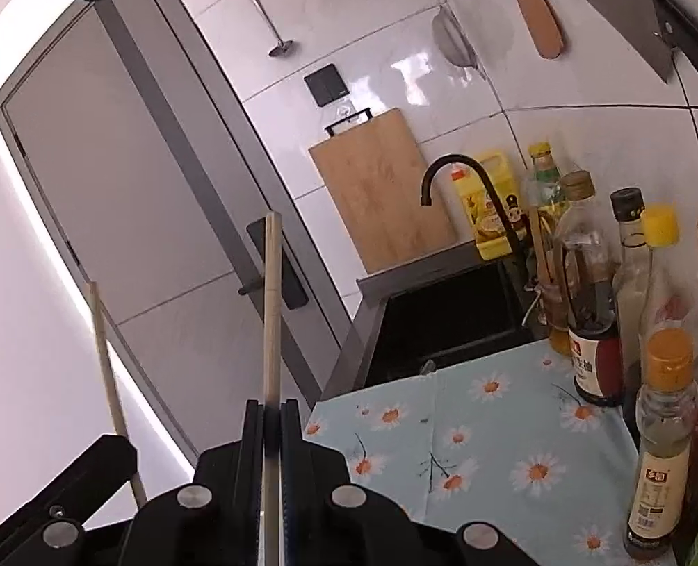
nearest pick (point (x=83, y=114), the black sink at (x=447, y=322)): the black sink at (x=447, y=322)
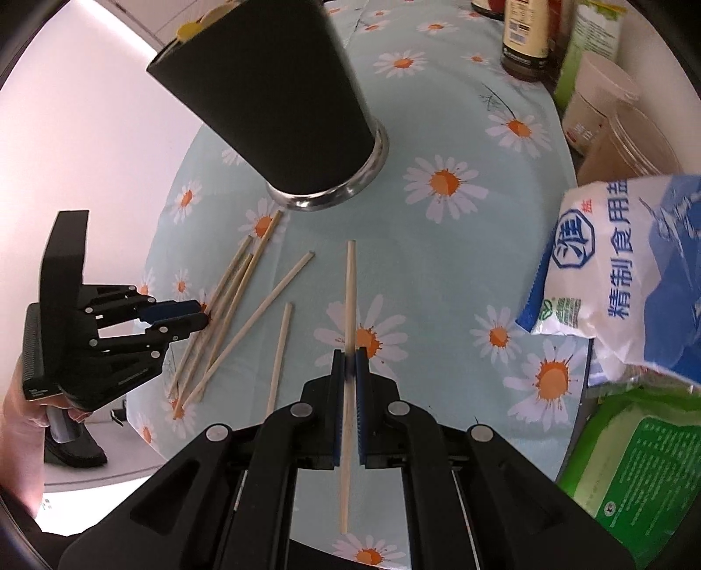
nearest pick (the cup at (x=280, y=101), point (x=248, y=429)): point (x=248, y=429)
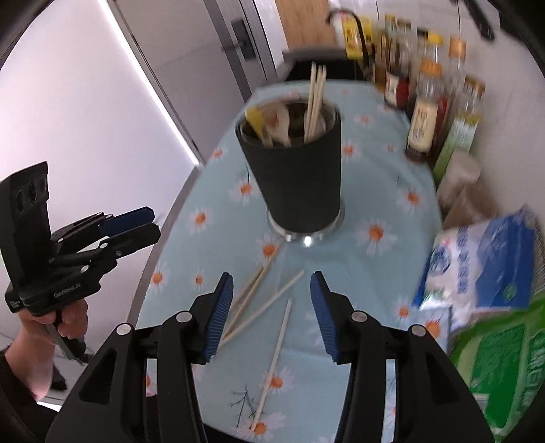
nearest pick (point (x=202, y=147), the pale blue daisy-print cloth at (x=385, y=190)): the pale blue daisy-print cloth at (x=385, y=190)
